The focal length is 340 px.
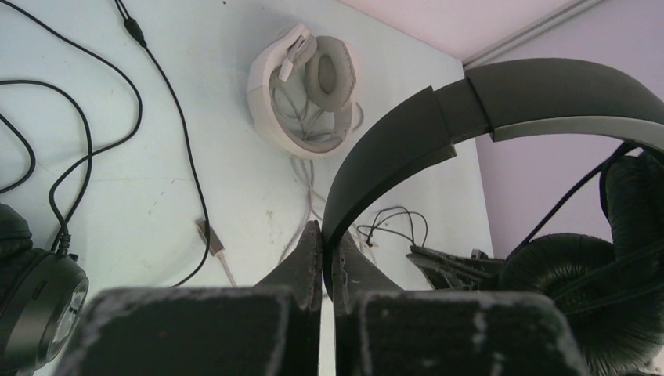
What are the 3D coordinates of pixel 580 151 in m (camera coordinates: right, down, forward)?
(0.545, -0.082, 0.738)

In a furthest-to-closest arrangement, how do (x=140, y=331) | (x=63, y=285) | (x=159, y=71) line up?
(x=159, y=71) → (x=63, y=285) → (x=140, y=331)

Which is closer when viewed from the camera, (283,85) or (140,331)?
(140,331)

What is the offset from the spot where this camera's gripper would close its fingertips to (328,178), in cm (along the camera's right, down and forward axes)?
(-0.8, -3.4, 42.0)

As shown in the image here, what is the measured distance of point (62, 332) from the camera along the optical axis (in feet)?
0.934

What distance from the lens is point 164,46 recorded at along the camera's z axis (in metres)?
0.448

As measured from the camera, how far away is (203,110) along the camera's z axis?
463 mm

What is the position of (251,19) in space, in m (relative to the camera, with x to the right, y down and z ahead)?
(-0.134, -0.273, 0.541)

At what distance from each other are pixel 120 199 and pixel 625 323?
443 mm

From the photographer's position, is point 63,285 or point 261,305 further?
point 63,285

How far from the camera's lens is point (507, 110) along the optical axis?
0.246 ft

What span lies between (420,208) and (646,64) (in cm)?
52.4

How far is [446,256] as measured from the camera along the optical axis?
1.040 feet

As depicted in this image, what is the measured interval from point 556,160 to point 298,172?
2.043 feet

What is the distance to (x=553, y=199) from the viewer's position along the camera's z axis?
77.6cm

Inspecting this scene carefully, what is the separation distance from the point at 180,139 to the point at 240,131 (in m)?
0.086

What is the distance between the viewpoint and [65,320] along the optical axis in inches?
11.02

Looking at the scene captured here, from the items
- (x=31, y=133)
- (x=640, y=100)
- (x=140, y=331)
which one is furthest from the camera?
(x=31, y=133)

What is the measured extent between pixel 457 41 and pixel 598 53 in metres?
0.301

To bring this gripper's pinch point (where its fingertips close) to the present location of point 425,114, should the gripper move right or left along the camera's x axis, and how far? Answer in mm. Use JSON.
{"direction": "right", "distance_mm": 26}

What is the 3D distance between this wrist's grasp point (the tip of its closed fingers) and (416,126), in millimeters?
75

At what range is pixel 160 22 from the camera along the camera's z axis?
0.451m

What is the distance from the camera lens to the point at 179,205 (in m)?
0.420

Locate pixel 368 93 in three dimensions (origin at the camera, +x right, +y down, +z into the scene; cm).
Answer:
(6.8, -19.1, 67.6)

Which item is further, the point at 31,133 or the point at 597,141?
the point at 597,141

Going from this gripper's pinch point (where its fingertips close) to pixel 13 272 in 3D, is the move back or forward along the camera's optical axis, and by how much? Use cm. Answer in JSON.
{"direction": "forward", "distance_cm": 10.7}

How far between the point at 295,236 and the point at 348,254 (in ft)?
1.364
